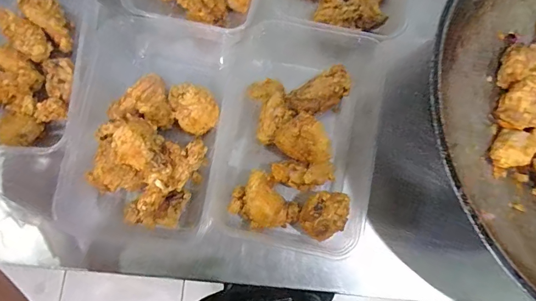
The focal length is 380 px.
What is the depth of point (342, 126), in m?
0.411
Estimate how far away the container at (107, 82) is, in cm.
42.6
